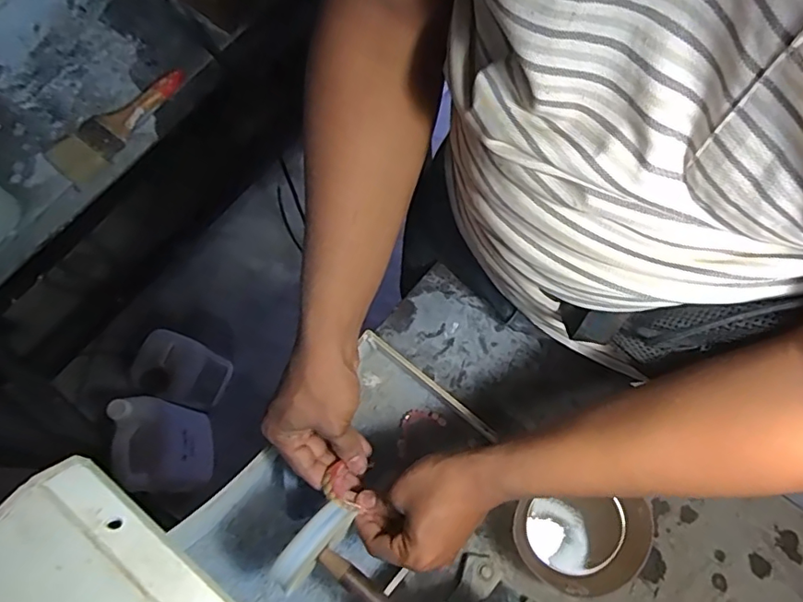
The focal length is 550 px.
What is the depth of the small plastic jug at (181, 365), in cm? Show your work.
Opposite edges: (137, 353), (225, 389)
Real size across the view ≈ 22.1 cm
Size in the image = sqrt((225 - 137)^2 + (389 - 353)^2) = 95 px
Distance from the camera = focal length * real size / size in the image = 550 * 22.1 / 95 = 127.9 cm
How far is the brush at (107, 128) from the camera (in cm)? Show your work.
Opposite edges: (58, 172), (184, 71)
Real size across the view ≈ 21.1 cm
Size in the image = sqrt((184 - 58)^2 + (172 - 71)^2) = 161 px
Distance from the camera = focal length * real size / size in the image = 550 * 21.1 / 161 = 72.1 cm
